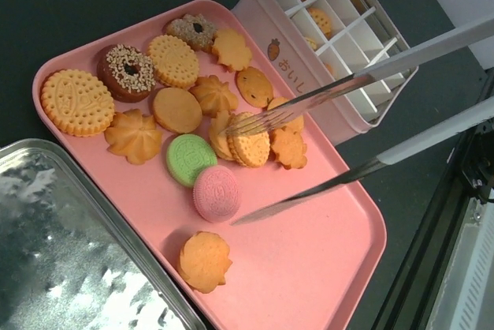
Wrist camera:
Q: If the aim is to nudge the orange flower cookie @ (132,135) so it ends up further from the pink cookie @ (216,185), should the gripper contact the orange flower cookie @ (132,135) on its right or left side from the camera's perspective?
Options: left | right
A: right
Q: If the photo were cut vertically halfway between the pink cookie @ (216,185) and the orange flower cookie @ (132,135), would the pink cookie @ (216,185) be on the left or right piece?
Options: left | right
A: right
